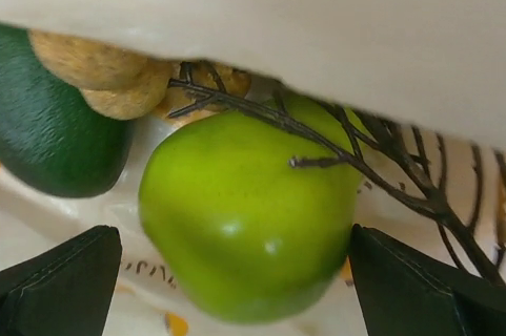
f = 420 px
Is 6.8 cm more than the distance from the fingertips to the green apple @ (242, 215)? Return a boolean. True
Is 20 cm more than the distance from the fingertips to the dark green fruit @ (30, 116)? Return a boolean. True
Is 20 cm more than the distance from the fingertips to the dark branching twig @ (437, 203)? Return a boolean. True
